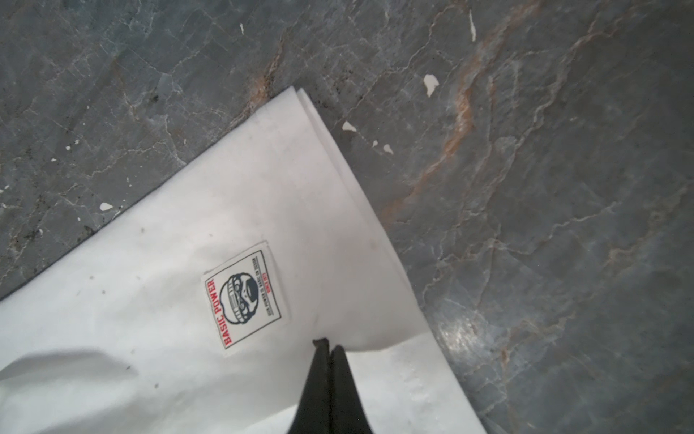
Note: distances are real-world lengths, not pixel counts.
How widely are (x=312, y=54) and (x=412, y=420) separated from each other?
0.634 ft

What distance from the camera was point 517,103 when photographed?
12.2 centimetres

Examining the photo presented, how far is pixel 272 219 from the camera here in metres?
0.134

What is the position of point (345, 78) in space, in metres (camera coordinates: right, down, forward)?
(0.007, -0.072, 0.134)

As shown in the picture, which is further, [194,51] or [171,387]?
[194,51]

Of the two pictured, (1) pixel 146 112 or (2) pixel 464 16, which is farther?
(1) pixel 146 112

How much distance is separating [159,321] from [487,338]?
0.173 m

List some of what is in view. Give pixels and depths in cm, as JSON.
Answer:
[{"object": "small sewn label", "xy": [246, 298], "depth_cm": 12.9}]

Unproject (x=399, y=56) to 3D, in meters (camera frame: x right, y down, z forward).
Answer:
(0.036, -0.081, 0.131)

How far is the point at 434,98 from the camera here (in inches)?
5.03

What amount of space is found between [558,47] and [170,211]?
22.2 cm

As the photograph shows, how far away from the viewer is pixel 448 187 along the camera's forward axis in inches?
4.99

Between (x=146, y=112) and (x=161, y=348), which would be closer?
(x=161, y=348)

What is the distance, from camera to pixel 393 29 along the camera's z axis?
13.1 cm

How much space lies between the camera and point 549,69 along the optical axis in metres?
0.120

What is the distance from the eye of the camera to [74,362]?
13.8cm

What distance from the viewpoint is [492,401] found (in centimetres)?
12.3

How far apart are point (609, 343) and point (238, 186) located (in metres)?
0.201
